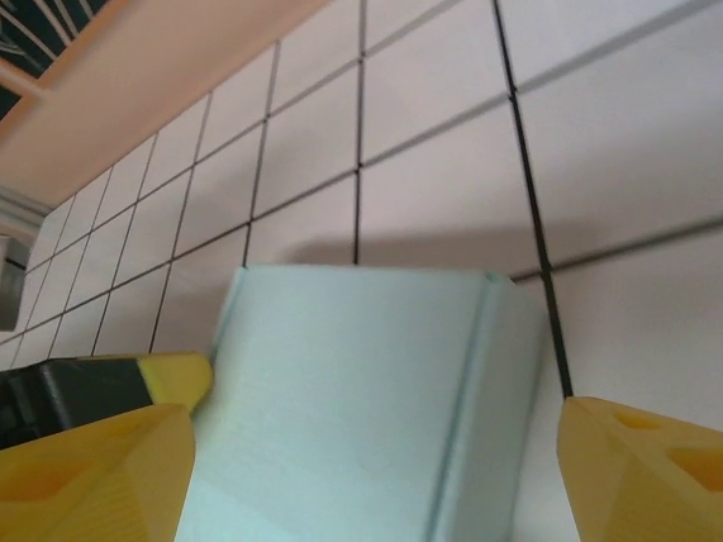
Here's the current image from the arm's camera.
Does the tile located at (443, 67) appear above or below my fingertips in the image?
The tile located at (443, 67) appears above the fingertips in the image.
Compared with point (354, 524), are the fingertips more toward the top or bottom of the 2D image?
The fingertips are closer to the top edge than point (354, 524).
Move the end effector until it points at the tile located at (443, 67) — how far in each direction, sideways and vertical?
It needs 4.5 cm to the right and 3.4 cm up.
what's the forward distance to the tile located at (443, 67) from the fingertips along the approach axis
24.1 cm more.
